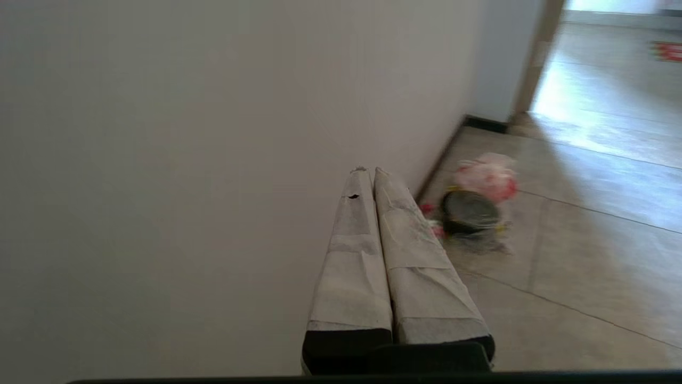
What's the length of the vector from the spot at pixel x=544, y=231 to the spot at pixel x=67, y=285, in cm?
111.2
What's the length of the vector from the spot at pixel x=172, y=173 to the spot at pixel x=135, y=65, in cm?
8.6
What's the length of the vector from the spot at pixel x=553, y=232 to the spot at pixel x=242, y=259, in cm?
95.7
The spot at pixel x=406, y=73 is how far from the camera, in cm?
69.4
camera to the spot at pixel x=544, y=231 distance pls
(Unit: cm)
102.3
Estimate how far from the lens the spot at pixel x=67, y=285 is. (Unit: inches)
9.4
